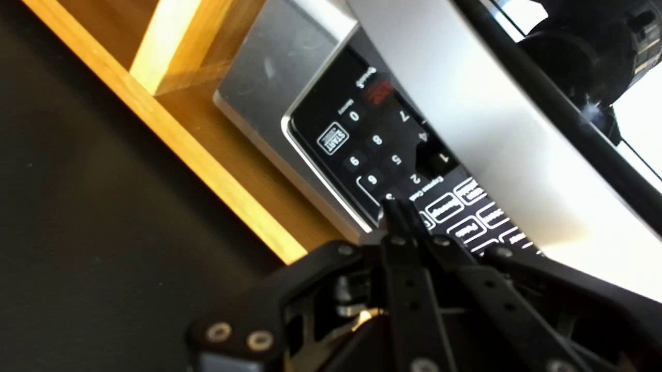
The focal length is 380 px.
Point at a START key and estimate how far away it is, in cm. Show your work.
Location: (332, 138)
Opposite edges: (322, 148), (343, 127)
Apparent span = √((343 - 322)² + (148 - 127)²) = 30 px
Actual span ≈ 1.7 cm
Depth = focal length · actual span / apparent span = 380 · 1.7 / 30 = 21.5 cm
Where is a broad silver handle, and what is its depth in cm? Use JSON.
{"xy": [496, 114], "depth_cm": 12.5}
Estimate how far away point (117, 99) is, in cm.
23.4
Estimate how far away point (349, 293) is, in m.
0.12
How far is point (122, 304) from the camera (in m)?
0.18
